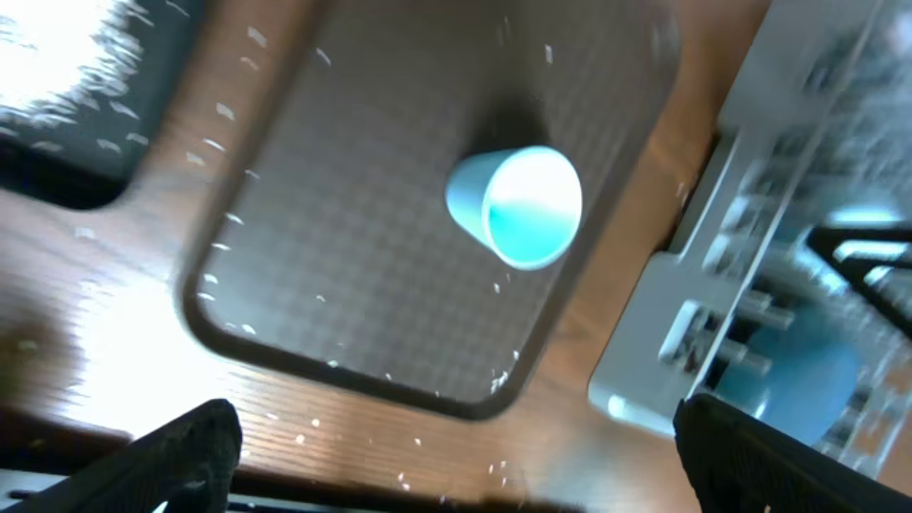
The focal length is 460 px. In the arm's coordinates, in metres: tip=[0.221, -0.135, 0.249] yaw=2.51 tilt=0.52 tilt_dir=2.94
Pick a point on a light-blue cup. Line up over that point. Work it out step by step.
Light-blue cup: pixel (515, 191)
Going straight down, the gripper lands at: (284, 224)
Gap right in the picture ~ 0.155 m
Gap up in the picture ~ 0.020 m
Picture right, in the arm's axes = (cos(yaw), sin(yaw)) = (cos(2.51), sin(2.51)) = (-0.807, 0.590)
Picture up, in the arm's axes = (-sin(yaw), cos(yaw)) = (-0.590, -0.807)
Move = gap right * picture right + gap up * picture up = 0.155 * (-0.807, 0.590) + 0.020 * (-0.590, -0.807) = (-0.137, 0.075) m
New position = tip + move = (0.221, -0.135) + (-0.137, 0.075) = (0.084, -0.060) m
Length of the move = sqrt((-0.137)**2 + 0.075**2) = 0.156 m
Lined up before the move (within 0.02 m)? 0.156 >= 0.02, so no
